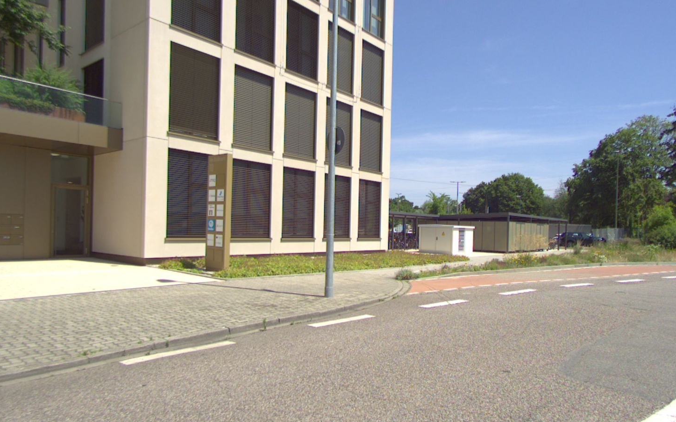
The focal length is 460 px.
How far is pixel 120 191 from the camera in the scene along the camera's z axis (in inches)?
638

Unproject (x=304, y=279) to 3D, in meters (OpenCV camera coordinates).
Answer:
(-0.97, 1.88, 13.18)

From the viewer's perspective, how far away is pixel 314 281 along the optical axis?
498 inches

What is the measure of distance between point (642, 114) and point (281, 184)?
213 ft

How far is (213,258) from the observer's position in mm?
14260

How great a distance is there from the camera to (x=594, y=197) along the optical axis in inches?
2455

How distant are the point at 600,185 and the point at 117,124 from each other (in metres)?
62.2

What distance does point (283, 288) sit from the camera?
10.9 metres

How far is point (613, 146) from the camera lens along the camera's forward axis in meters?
62.0

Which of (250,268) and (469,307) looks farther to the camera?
(250,268)

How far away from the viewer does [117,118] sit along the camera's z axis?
16556mm

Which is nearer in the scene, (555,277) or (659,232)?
(555,277)

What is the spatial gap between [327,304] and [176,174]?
9.61 metres

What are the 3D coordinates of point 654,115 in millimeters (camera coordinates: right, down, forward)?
(43432, -12639, 65072)

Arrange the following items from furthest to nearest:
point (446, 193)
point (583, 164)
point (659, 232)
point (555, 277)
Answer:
point (583, 164) > point (446, 193) > point (659, 232) > point (555, 277)

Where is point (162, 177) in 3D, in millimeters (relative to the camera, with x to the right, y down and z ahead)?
(-5922, -1097, 15545)

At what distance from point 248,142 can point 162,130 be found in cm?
381

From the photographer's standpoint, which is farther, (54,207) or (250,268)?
(54,207)

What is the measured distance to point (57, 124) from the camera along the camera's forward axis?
48.0ft

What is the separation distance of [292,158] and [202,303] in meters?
12.2

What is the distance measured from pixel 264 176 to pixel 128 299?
11.1 m

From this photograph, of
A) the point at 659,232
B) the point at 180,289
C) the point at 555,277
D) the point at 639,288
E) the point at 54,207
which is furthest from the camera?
the point at 659,232

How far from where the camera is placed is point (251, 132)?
18.7m
